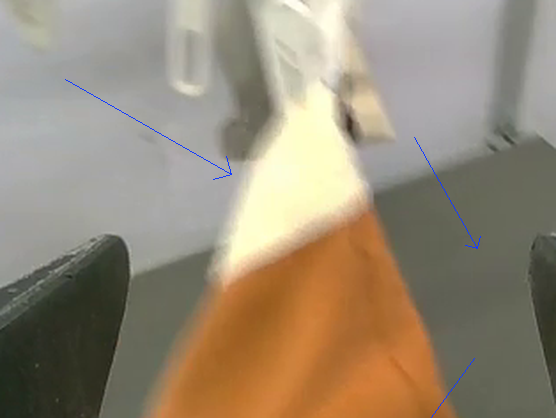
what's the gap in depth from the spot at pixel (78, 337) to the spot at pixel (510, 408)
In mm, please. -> 485 millimeters.
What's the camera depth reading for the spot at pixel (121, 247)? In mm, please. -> 151 millimeters.
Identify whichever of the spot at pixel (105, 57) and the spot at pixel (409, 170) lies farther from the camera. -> The spot at pixel (409, 170).
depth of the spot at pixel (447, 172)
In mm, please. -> 858 millimeters.
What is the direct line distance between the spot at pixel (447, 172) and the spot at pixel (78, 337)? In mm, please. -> 775 millimeters.
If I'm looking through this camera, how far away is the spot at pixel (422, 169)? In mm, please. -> 867 millimeters.
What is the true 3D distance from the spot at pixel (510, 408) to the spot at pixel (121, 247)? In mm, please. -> 545 millimeters.
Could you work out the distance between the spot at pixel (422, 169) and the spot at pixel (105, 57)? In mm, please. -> 406 millimeters.
